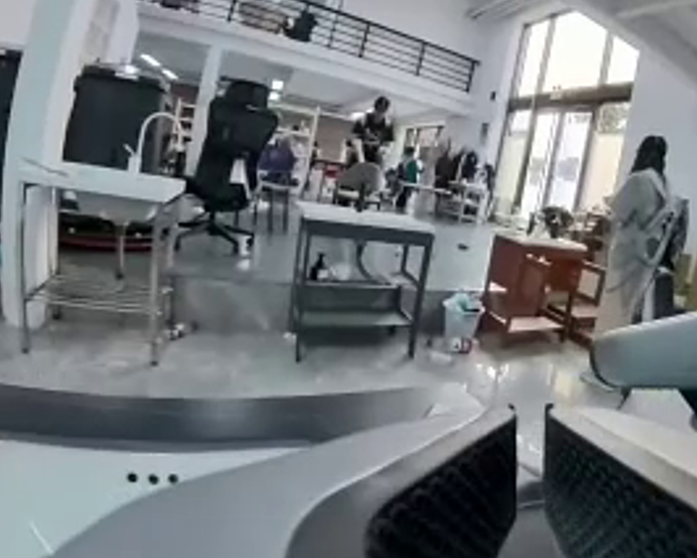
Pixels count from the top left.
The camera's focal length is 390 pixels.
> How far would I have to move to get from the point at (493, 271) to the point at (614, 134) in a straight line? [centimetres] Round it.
289 cm
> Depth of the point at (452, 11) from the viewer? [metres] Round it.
5.07 m
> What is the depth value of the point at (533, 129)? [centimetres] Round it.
457 cm
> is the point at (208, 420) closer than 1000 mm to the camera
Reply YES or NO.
YES
